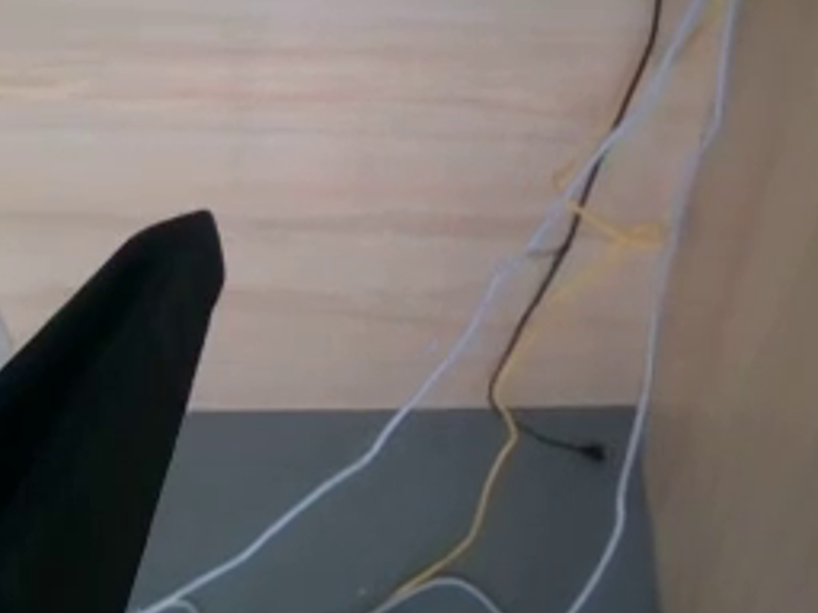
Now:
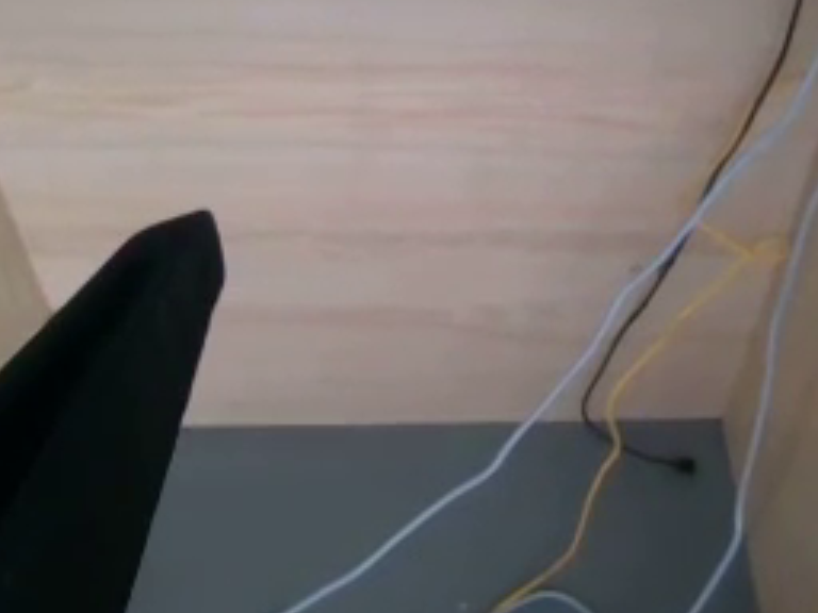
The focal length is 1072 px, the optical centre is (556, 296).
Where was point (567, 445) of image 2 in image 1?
[476, 432]
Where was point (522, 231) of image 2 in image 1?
[411, 215]
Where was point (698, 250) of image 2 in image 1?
[579, 235]
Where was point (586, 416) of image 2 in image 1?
[492, 403]
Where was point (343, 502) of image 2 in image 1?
[247, 487]
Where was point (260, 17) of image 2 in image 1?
out of view
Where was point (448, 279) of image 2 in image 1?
[342, 264]
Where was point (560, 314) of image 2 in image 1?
[459, 300]
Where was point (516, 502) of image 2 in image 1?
[420, 489]
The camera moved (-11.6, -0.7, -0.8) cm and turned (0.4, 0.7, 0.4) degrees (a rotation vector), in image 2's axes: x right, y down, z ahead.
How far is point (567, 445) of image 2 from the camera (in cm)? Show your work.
Same point in image 1: (476, 432)
Lens distortion: small
Corrected for the turn = (476, 432) rotated by (-0.4, -0.7, -0.4) degrees = (464, 440)
Parallax in x = 464 - 567 = -103 px
Pixels from centre = 464 - 556 = -92 px
Depth = (focal length * move right - pixels from centre * move ahead) / parallax = (1072 * (-11.6) - (-92) * (-0.8)) / (-103) = (-12435.2 - 73.6) / (-103) = -12508.8 / (-103) = 121.4 cm
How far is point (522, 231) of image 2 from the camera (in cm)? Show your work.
Same point in image 1: (411, 215)
Lens distortion: small
Corrected for the turn = (411, 215) rotated by (-0.4, -0.7, -0.4) degrees = (397, 223)
Parallax in x = 397 - 522 = -125 px
Pixels from centre = 397 - 556 = -159 px
Depth = (focal length * move right - pixels from centre * move ahead) / parallax = (1072 * (-11.6) - (-159) * (-0.8)) / (-125) = (-12435.2 - 127.2) / (-125) = -12562.4 / (-125) = 100.5 cm
